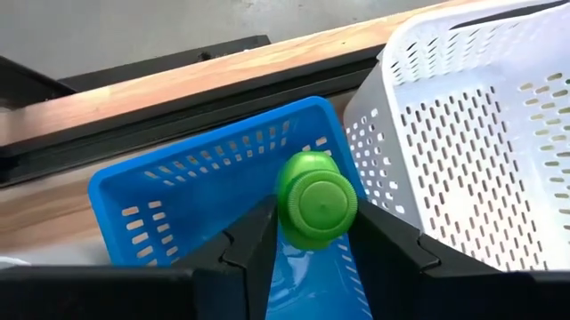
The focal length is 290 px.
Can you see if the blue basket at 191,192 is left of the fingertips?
Yep
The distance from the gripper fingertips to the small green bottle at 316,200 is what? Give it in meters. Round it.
About 0.02 m
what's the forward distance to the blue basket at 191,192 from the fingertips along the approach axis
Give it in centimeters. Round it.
About 6 cm
